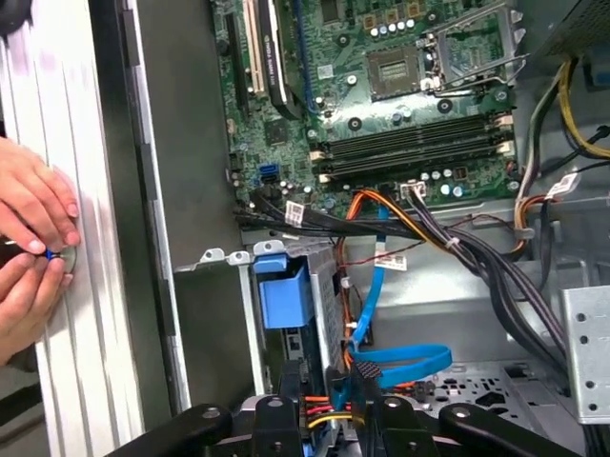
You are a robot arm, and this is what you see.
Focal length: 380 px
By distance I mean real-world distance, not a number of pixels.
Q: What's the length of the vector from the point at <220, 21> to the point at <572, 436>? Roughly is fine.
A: 42 centimetres
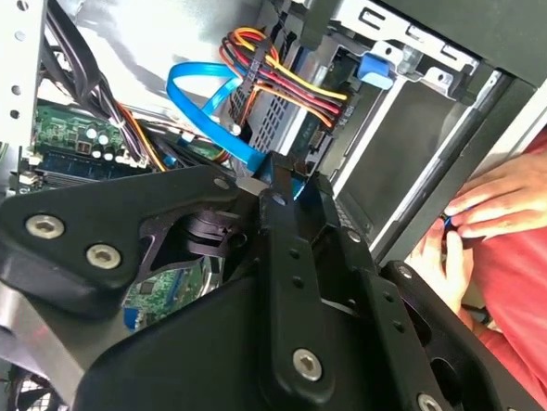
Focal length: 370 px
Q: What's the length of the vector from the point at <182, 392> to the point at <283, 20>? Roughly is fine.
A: 24 centimetres
